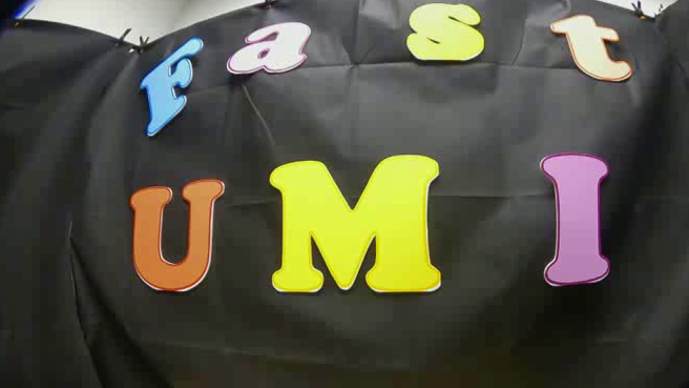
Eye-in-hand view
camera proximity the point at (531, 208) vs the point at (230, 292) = The point at (531, 208)
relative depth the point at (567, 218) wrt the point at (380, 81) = -169 mm
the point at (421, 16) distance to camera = 740 mm
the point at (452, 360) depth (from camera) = 546 mm
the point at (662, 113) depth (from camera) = 523 mm
